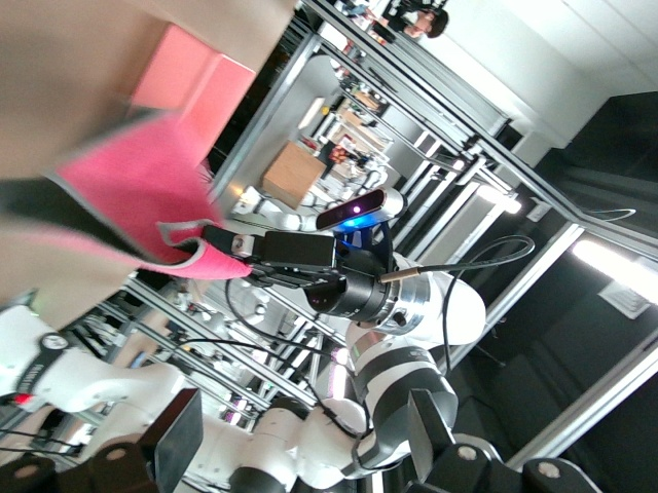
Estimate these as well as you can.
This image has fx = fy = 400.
Q1. How far from the camera would you say the cloth at pixel <135, 191> is?
Options: 24 cm | 15 cm | 56 cm | 37 cm
A1. 37 cm

Q2. how far the bin at pixel <194, 78> from the cloth at pixel <135, 191>
Options: 24 cm | 42 cm | 13 cm | 75 cm
A2. 42 cm

Q3. What's the depth of the bin at pixel <194, 78> in this frame?
Options: 32 cm | 70 cm | 47 cm
A3. 70 cm

Q4. The surface at <360, 371> and the surface at <105, 175>: which is further from the camera?
Options: the surface at <360, 371> | the surface at <105, 175>
A4. the surface at <360, 371>

Q5. Need the farther of the surface at <80, 306> and the surface at <143, 459> from the camera.
Options: the surface at <80, 306> | the surface at <143, 459>
A5. the surface at <80, 306>

Q6. How far does the surface at <629, 385> lie from the point of view of this shot?
Options: 83 cm | 164 cm | 42 cm
A6. 83 cm

Q7. Find the distance between the surface at <262, 128> and the camera.
Options: 304 cm | 52 cm | 169 cm | 94 cm
A7. 169 cm

Q8. If you measured straight from the surface at <80, 306> to the surface at <143, 459> with a ruler, what would you get?
Options: 86 cm | 59 cm | 126 cm | 185 cm
A8. 126 cm

